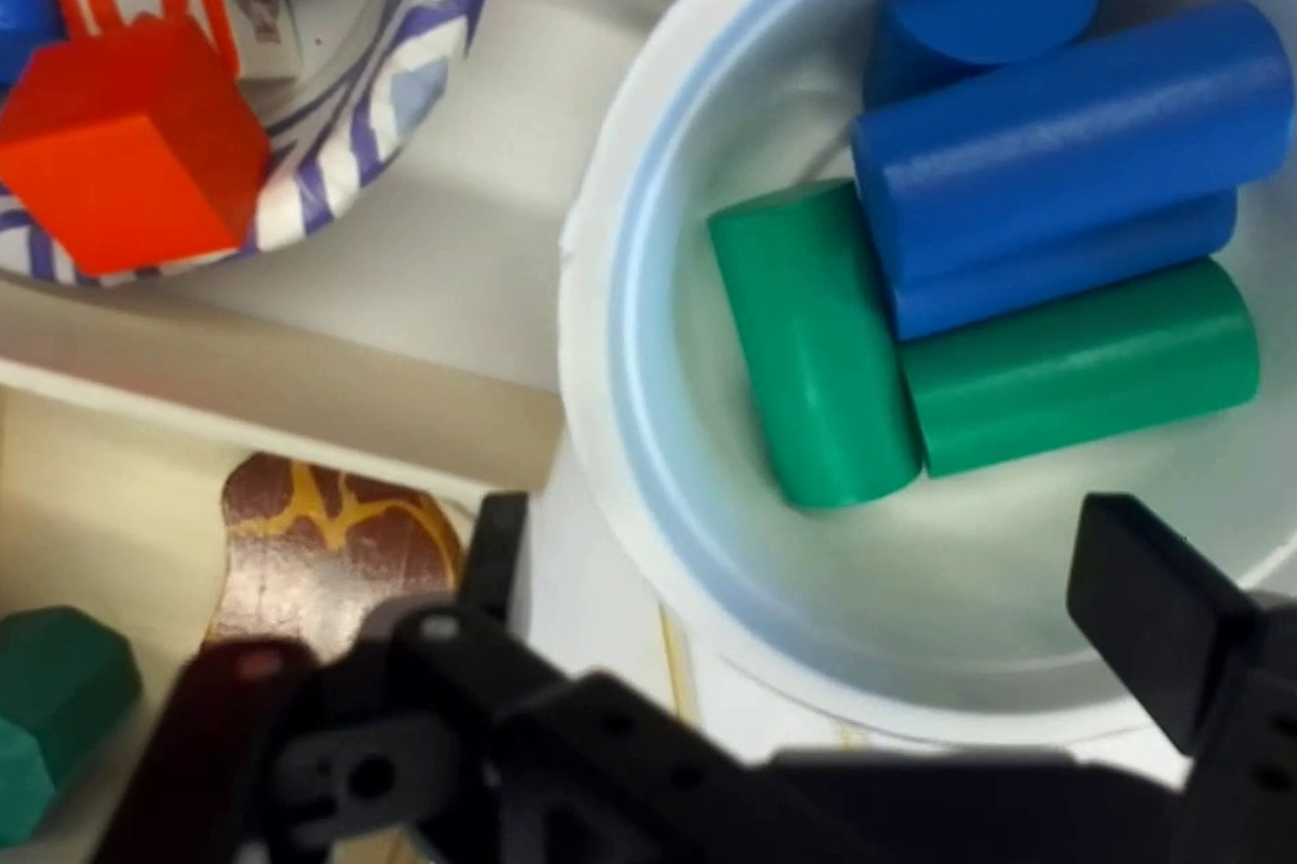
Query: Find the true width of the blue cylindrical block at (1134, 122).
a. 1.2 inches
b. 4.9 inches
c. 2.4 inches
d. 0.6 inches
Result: a
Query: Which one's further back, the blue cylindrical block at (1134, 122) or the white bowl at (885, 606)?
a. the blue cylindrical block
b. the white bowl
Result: b
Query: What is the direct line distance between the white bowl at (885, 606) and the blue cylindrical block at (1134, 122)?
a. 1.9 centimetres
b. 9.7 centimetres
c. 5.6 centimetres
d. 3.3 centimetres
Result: b
